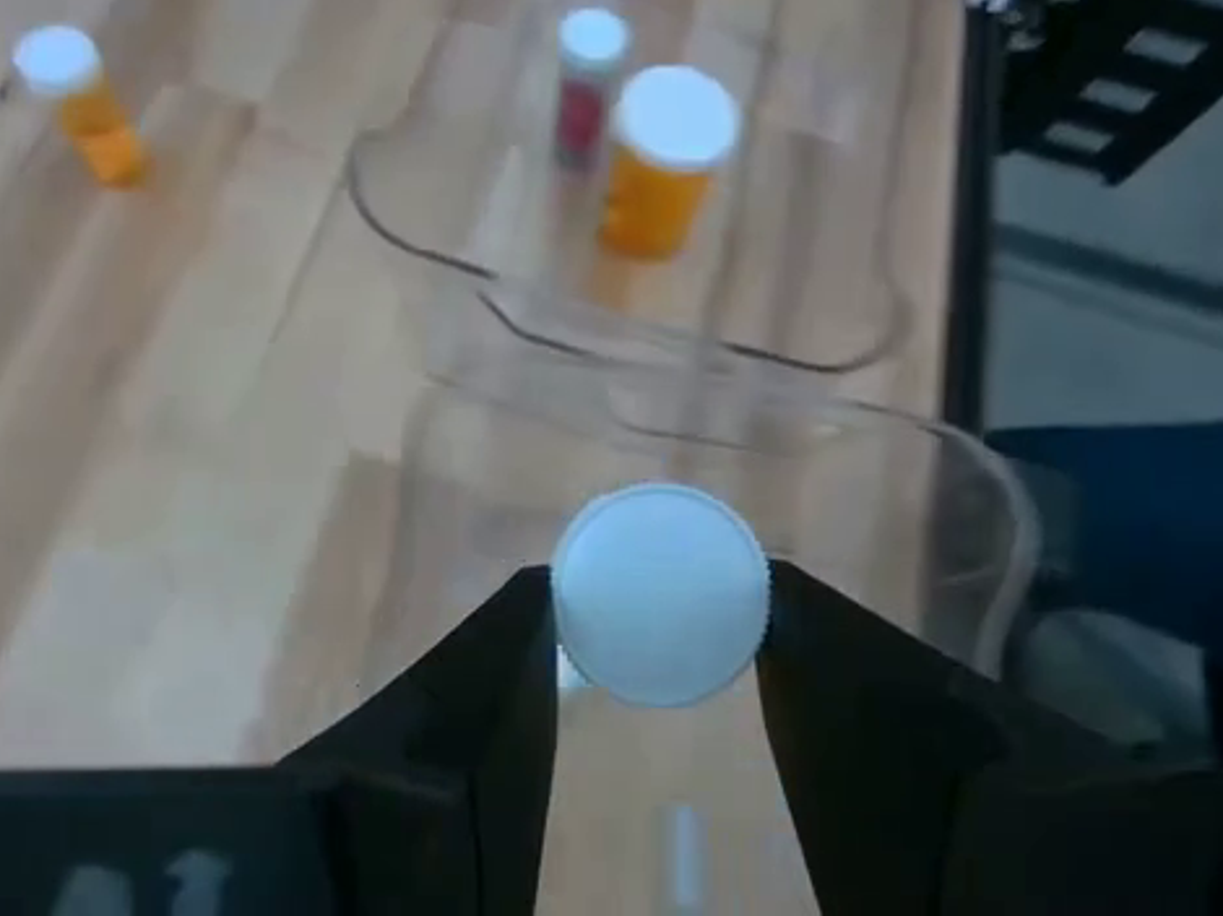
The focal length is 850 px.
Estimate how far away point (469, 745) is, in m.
0.062
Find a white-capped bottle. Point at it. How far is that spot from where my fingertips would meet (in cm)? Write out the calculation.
Where the fingertips would meet: pixel (653, 604), depth ≈ 11.0 cm
White-capped bottle: pixel (659, 592), depth ≈ 9.7 cm
Ahead = object depth - fingertip depth = 9.7 - 11.0 = -1.3 cm
Right of the fingertips ≈ 0.0 cm
Down from the fingertips ≈ -0.3 cm
Total distance = sqrt(ahead^2 + right^2 + down^2) = sqrt((-1.3)^2 + 0.0^2 + (-0.3)^2) = 1.3 cm
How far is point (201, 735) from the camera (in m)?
0.281
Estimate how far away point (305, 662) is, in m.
0.293
